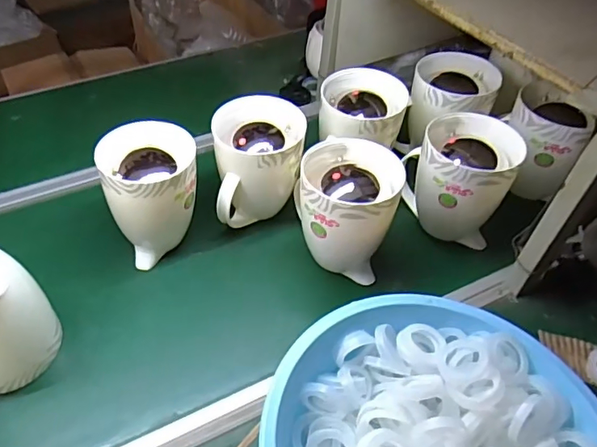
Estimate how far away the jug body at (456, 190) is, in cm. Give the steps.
Edges: (489, 116), (434, 238)
True size: about 23.0 cm
Size in pixels = sqrt((489 - 434)^2 + (238 - 116)^2) = 134 px
Focal length: about 510 px
Distance = focal length * true size / size in pixels = 510 * 23.0 / 134 = 87.5 cm
